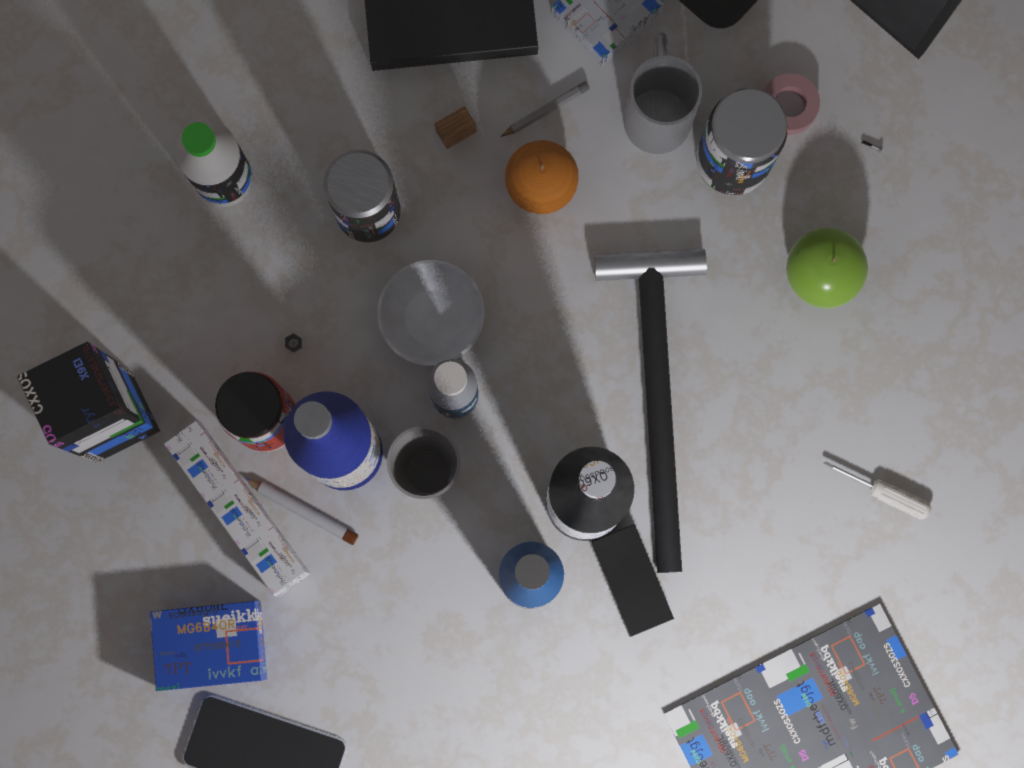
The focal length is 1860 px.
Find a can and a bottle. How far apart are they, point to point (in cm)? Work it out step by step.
Can: pixel (362, 195), depth ≈ 175.7 cm
Bottle: pixel (531, 575), depth ≈ 160.3 cm
Difference across the image ≈ 37.8 cm
Depth difference = 175.7 - 160.3 = 15.4 cm
Distance = √(difference across the image² + depth difference²) = √(37.8² + 15.4²) = 40.8 cm
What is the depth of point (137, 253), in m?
1.875
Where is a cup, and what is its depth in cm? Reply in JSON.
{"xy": [423, 462], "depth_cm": 184.3}
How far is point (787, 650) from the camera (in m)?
1.822
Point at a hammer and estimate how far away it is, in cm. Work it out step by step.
Position in the image: (657, 379)
Edge pixels: (649, 252), (666, 572)
Apparent size = √((666 - 649)² + (572 - 252)²) = 320 px
Real size ≈ 31.6 cm
Depth = focal length · real size / apparent size = 1860 · 31.6 / 320 = 183.7 cm
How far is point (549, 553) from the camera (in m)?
1.683
